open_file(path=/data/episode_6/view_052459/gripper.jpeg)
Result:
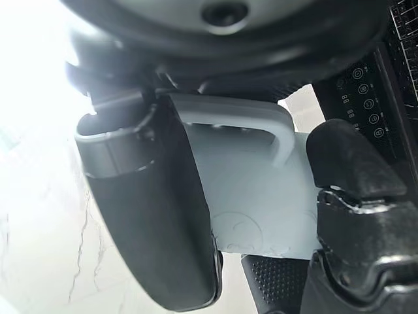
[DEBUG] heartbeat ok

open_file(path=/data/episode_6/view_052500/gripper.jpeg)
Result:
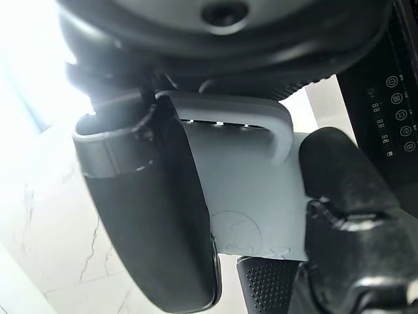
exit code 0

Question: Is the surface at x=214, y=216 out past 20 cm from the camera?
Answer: No

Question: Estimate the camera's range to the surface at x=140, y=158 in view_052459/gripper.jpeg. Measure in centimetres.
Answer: Close to 5.5 cm.

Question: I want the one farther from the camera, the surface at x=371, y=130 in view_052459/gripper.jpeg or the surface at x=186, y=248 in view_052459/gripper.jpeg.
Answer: I'd go with the surface at x=371, y=130 in view_052459/gripper.jpeg.

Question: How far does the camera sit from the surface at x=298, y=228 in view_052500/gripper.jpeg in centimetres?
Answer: Roughly 8.8 cm from the viewpoint.

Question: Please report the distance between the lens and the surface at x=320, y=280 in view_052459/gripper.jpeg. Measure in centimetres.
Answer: Approximately 7.6 cm.

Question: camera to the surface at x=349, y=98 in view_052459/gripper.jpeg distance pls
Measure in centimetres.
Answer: That's 31.5 cm.

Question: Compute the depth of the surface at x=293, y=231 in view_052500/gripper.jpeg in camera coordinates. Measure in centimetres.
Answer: 8.8 cm.

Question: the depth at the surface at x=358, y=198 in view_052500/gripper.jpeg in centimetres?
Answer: Estimated at 6.2 cm.

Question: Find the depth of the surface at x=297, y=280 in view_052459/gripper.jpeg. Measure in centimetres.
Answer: Looks like 12.1 cm.

